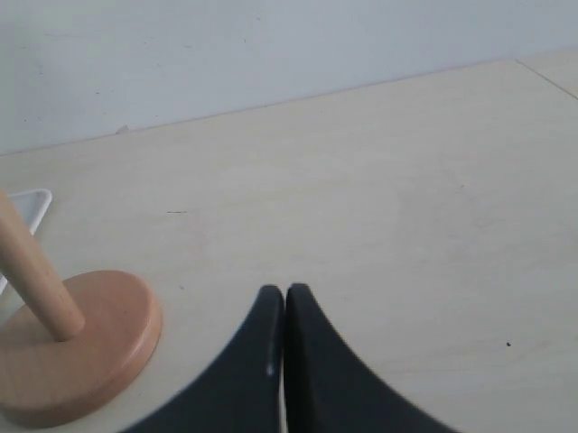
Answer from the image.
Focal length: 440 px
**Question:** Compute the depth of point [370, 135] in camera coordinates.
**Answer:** 53.7 cm

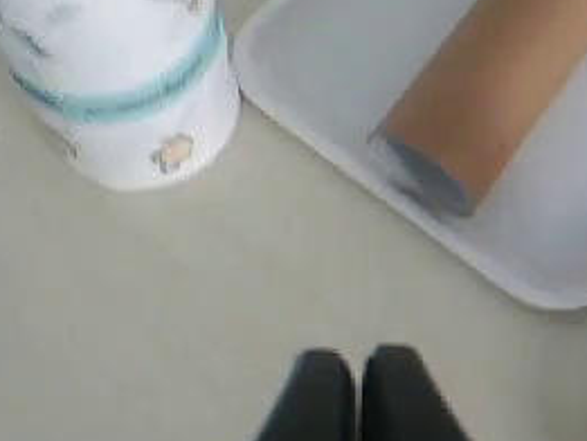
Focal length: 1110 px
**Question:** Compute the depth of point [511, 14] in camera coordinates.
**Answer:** 43.0 cm

